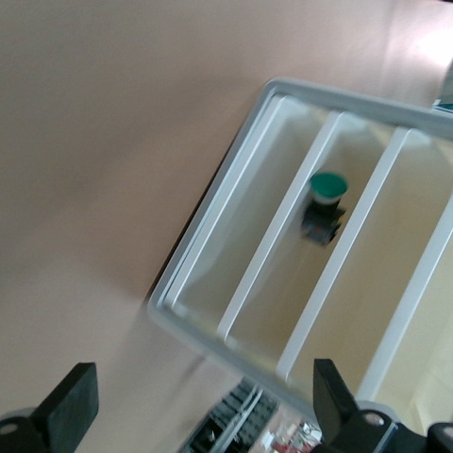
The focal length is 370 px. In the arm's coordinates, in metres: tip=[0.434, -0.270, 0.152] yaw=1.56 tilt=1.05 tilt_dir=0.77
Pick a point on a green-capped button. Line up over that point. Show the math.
Green-capped button: at (328, 190)
Where the gripper would land: (23, 225)
Gap right in the image ≈ 0.245 m
Gap up in the image ≈ -0.070 m, after correcting for the viewing angle (in raw pixels, the point is above the landing spot)
Image right, in the arm's axes = (cos(yaw), sin(yaw)) = (cos(1.56), sin(1.56)) = (0.011, 1.000)
Image up, in the arm's axes = (-sin(yaw), cos(yaw)) = (-1.000, 0.011)
Move = gap right × image right + gap up × image up = 0.245 × (0.011, 1.000) + (-0.070) × (-1.000, 0.011) = (0.073, 0.244) m
New position = tip + move = (0.434, -0.270) + (0.073, 0.244) = (0.507, -0.026) m
Length of the move = √(0.073² + 0.244²) = 0.255 m
Lined up to begin with (within 0.02 m)? 0.255 ≥ 0.02, so no
